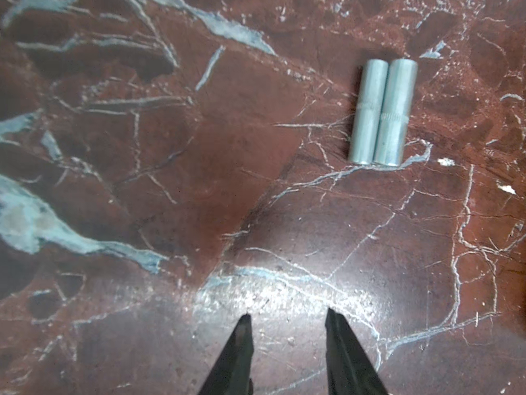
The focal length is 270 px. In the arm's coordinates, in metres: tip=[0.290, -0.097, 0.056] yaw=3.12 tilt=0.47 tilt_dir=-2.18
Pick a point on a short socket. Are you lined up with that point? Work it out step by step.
Short socket: at (402, 72)
Where the gripper would land: (267, 272)
Error right in the image: about 0.062 m
Error up in the image: about 0.090 m
Image right, in the arm's axes = (cos(yaw), sin(yaw)) = (cos(3.12), sin(3.12)) = (-1.000, 0.022)
Image up, in the arm's axes = (-sin(yaw), cos(yaw)) = (-0.022, -1.000)
Move = error right * image right + error up * image up = 0.062 * (-1.000, 0.022) + 0.090 * (-0.022, -1.000) = (-0.064, -0.089) m
Target = tip + move = (0.290, -0.097) + (-0.064, -0.089) = (0.226, -0.186) m
Length of the move = sqrt((-0.064)^2 + (-0.089)^2) = 0.110 m
Lined up (within 0.02 m)? 0.110 >= 0.02, so no
